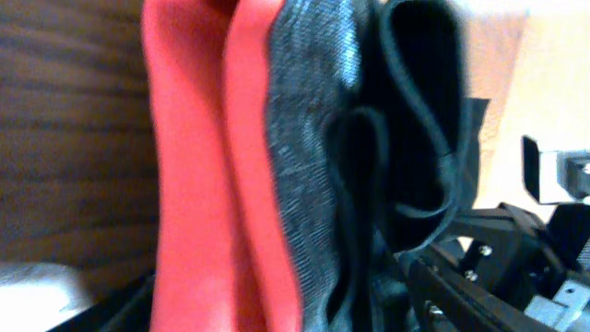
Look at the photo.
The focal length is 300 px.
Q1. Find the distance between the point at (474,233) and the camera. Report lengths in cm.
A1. 20.5 cm

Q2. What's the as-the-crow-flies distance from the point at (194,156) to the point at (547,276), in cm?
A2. 22.0 cm

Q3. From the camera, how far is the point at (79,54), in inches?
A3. 2.6 in

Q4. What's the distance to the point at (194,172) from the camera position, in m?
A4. 0.066 m

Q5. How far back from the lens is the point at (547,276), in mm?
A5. 180 mm

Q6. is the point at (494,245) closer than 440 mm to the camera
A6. Yes

